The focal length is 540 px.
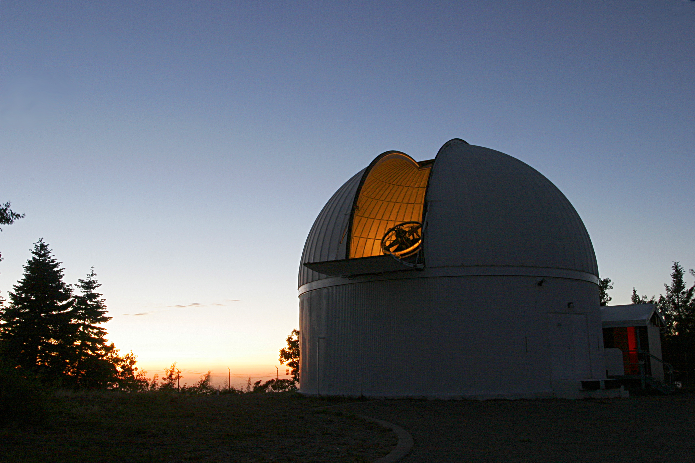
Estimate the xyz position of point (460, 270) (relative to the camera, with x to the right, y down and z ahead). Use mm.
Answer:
(3350, 1165, 16141)

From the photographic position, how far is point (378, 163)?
18.3 meters

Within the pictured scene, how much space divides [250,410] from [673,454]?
29.6 feet

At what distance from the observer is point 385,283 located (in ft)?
55.7

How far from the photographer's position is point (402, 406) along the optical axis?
14180 mm

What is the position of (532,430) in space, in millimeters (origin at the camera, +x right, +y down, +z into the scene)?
(3320, 3574, 9742)

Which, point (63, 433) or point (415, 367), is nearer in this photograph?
point (63, 433)

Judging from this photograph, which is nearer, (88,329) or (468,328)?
(468,328)

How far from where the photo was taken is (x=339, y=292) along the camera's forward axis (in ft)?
59.0

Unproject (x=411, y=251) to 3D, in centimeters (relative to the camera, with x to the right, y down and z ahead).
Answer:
(202, 61, 1706)

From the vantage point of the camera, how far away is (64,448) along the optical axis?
7.39 metres

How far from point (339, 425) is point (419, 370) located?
6024mm

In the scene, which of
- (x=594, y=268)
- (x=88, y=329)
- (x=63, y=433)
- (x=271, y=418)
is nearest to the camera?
(x=63, y=433)

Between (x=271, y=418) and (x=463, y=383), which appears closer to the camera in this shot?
(x=271, y=418)

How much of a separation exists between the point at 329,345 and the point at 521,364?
611 cm

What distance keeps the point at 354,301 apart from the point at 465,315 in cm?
359

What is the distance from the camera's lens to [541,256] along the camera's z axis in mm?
16766

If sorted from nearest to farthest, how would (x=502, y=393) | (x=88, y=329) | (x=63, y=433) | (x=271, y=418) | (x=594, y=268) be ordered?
(x=63, y=433) → (x=271, y=418) → (x=502, y=393) → (x=594, y=268) → (x=88, y=329)

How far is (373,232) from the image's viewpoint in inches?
776

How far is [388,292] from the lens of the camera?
55.3 ft

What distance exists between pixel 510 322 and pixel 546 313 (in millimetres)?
1329

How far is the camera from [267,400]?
17094mm

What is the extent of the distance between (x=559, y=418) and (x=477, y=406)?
2.65 metres
